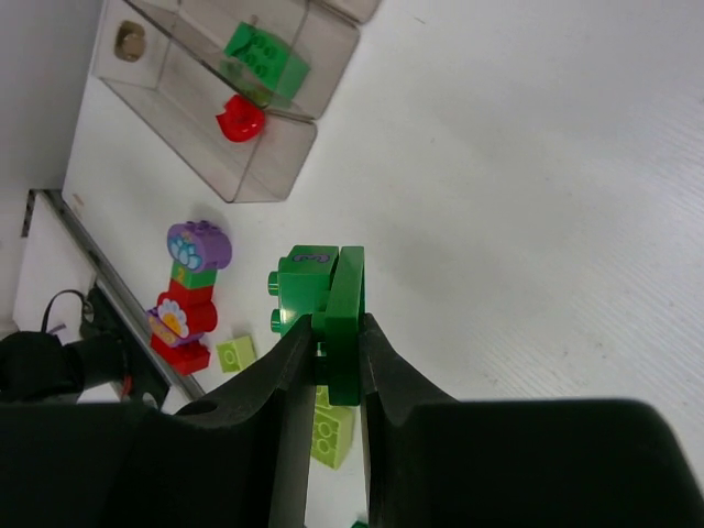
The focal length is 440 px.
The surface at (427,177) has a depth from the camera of 306 millimeters.
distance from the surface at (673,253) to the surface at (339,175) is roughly 227 millimeters
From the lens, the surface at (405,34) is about 301 millimeters away.
